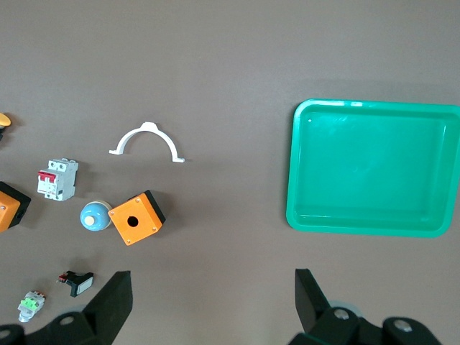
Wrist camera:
Jaw opening for the orange-capped switch at 138,218? 87 millimetres
Taking depth into account, what's the distance between the white curved clip at 151,127 and the orange-capped switch at 138,218? 181 millimetres
